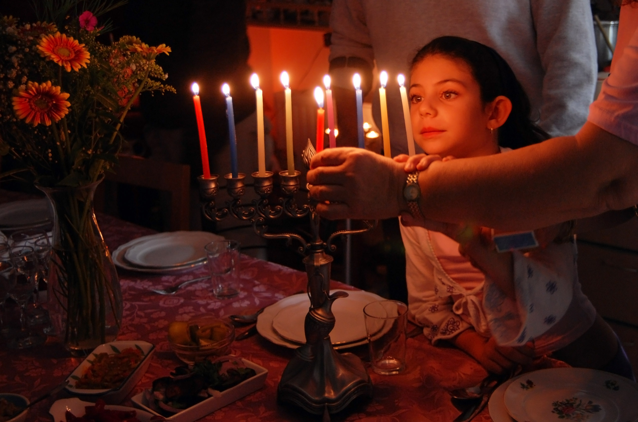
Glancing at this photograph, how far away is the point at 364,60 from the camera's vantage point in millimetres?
2465

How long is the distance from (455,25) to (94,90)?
1.40 m

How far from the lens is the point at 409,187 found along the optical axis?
896 mm

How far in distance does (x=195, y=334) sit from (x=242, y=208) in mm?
287

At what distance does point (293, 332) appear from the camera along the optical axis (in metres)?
1.17

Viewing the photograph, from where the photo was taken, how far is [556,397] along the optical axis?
0.92 metres

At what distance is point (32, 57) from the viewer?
101 cm

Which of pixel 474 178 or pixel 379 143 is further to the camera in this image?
pixel 379 143

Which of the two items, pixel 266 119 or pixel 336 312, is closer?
pixel 336 312

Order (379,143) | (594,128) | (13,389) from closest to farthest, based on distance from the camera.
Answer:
1. (594,128)
2. (13,389)
3. (379,143)

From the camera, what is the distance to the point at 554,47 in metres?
1.93

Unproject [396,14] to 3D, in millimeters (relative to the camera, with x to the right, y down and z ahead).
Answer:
(291, -735, 2174)

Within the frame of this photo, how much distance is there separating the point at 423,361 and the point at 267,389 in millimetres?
295

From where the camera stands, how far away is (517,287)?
1029 mm

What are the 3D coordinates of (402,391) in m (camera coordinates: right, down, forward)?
(0.14, 0.31, 0.99)

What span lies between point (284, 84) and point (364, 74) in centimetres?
160

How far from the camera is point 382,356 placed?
107cm

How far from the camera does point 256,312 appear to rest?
1.29 meters

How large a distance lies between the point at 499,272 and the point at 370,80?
5.29 feet

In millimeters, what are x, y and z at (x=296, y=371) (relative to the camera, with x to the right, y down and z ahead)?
(-38, 269, 974)

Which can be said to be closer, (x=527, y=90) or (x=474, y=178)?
(x=474, y=178)

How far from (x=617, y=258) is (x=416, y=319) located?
1638 mm

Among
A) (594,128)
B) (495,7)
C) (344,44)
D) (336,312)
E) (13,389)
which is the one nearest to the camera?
(594,128)
